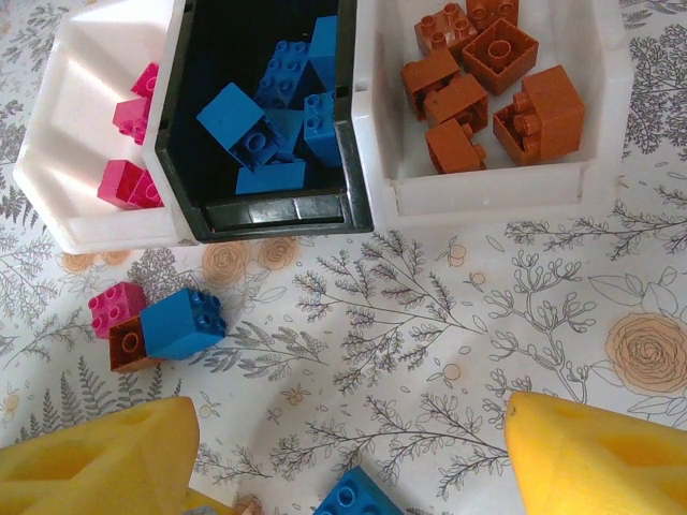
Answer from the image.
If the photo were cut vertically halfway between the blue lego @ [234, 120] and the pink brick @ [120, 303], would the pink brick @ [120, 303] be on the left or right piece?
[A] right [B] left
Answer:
[B] left
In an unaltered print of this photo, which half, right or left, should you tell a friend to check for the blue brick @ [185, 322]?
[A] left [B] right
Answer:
[A] left
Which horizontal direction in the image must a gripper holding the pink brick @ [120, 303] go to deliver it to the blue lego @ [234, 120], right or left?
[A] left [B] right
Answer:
[B] right
